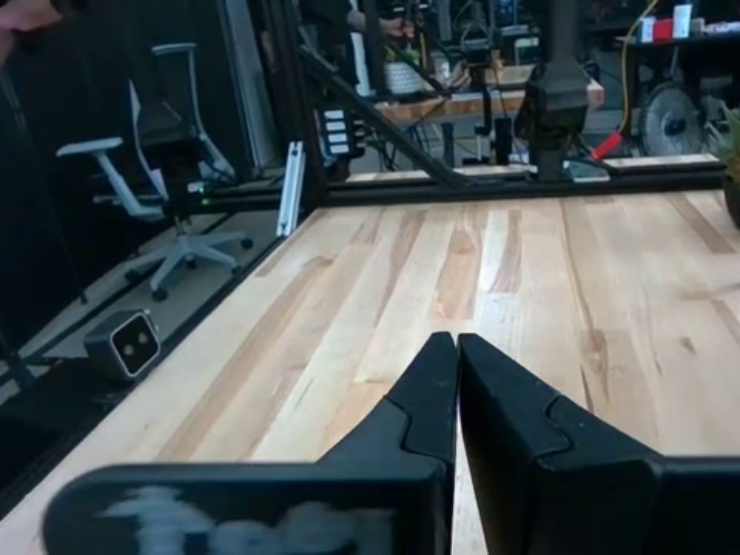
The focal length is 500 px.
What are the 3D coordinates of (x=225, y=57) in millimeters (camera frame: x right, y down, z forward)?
(-1004, -1546, 3601)

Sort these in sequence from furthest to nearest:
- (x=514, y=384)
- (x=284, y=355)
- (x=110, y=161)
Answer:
(x=110, y=161), (x=284, y=355), (x=514, y=384)

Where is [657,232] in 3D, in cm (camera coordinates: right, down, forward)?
(33.4, -5.3, 55.0)

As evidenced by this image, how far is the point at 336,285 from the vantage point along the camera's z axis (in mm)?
556

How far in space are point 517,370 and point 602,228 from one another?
566 mm

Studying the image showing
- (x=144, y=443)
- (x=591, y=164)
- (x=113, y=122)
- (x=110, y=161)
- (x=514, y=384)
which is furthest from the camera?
(x=113, y=122)

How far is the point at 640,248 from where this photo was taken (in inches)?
20.55

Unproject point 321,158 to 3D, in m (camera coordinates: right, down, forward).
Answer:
(-0.073, -0.184, 0.779)

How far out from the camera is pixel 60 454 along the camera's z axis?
381 mm

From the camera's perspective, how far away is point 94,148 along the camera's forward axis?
8.119 ft

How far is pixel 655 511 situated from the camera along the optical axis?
36mm

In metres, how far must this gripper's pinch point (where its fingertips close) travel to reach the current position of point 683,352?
0.339

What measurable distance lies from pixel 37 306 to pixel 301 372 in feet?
8.667

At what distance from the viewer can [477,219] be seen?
0.667m

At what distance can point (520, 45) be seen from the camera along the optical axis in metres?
1.684

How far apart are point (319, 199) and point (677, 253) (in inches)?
20.10

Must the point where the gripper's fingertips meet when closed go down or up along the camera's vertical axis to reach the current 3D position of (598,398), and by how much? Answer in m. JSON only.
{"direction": "down", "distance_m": 0.067}

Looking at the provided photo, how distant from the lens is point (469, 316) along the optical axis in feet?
1.505

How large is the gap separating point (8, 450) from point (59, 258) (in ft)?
8.566

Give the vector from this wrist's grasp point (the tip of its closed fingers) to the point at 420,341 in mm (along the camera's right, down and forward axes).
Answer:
(24, 38, 328)

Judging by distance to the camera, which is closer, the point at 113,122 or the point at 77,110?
the point at 77,110

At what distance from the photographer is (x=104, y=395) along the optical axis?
44.2cm

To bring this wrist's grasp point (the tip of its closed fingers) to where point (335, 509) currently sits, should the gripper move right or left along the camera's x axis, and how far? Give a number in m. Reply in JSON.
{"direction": "left", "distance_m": 0.023}

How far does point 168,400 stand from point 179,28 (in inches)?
134.51

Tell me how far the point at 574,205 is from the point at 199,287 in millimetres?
2355

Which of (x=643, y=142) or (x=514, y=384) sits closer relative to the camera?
(x=514, y=384)

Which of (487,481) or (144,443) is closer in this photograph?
(487,481)
